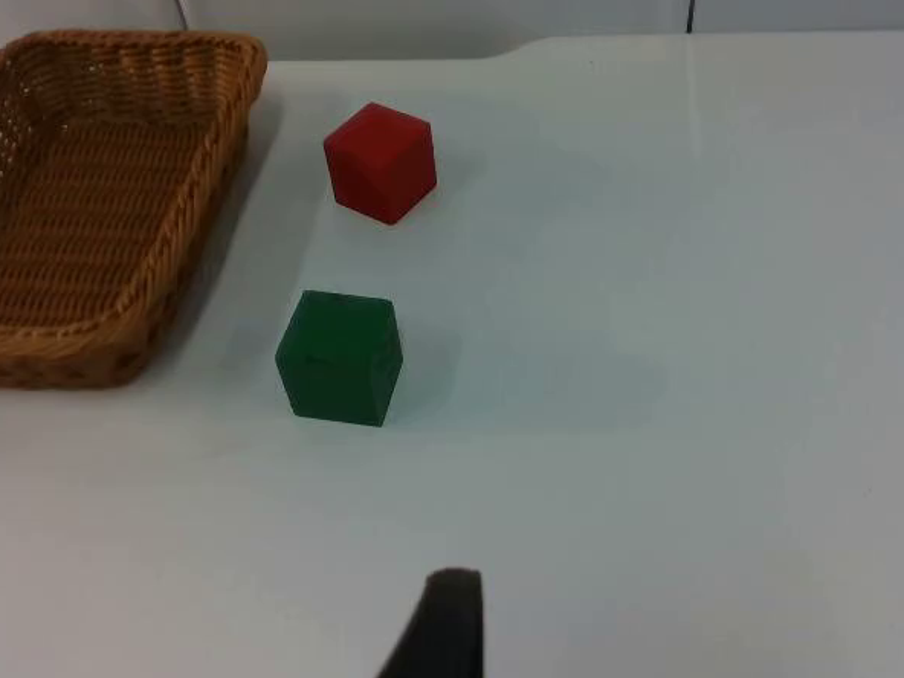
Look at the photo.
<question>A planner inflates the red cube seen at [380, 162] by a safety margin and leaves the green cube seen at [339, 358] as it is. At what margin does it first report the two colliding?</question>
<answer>about 11.0 cm</answer>
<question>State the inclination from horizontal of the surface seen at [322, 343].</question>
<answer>about 1°</answer>
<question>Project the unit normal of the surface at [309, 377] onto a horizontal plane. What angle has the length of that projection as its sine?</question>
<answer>about 90°</answer>
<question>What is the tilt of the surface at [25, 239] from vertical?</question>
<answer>about 90°</answer>
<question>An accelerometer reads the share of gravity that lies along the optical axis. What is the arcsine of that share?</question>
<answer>about 47°</answer>
